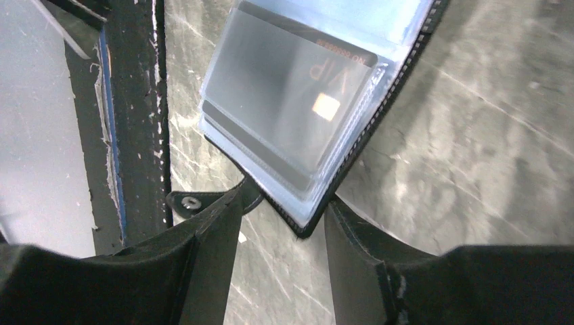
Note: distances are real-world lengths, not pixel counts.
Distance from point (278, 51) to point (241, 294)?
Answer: Estimated: 18.6 centimetres.
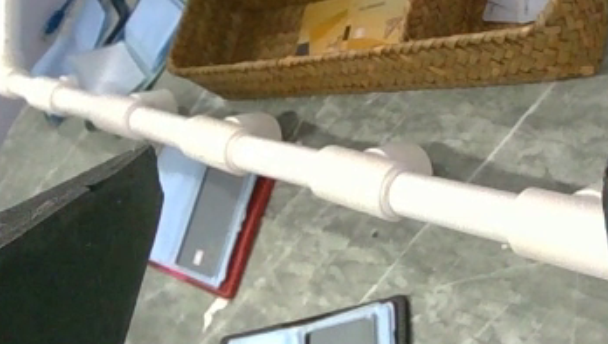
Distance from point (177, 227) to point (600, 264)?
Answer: Estimated: 38.9 centimetres.
